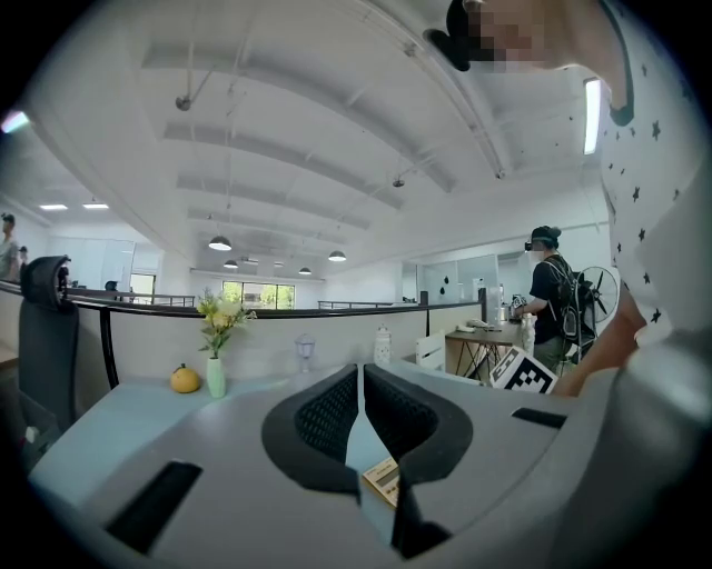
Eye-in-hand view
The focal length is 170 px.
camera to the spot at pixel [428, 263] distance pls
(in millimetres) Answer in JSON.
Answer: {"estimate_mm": 5325}
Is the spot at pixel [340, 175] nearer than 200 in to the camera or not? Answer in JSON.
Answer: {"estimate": true}
